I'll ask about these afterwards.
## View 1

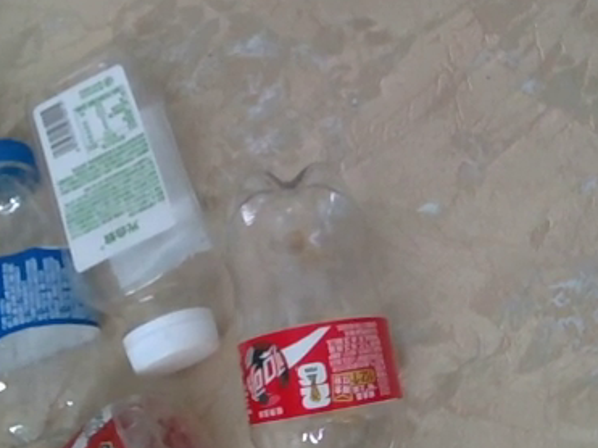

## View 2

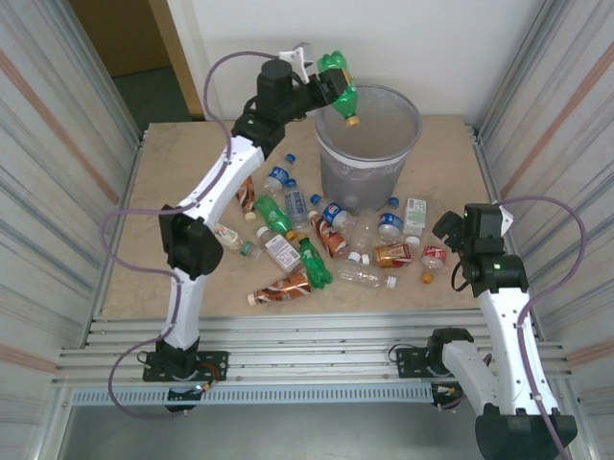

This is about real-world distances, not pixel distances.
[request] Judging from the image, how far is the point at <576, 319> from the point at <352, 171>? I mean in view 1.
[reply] 0.119 m
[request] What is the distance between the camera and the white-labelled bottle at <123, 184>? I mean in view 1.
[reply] 0.293 m
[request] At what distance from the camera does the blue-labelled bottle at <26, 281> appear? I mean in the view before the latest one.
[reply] 0.294 m
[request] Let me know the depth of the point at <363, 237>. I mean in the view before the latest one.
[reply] 0.301 m
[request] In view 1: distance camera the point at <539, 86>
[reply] 0.298 m
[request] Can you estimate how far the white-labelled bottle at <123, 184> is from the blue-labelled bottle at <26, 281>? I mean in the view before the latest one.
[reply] 0.063 m
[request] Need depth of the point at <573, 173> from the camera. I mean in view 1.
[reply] 0.285 m
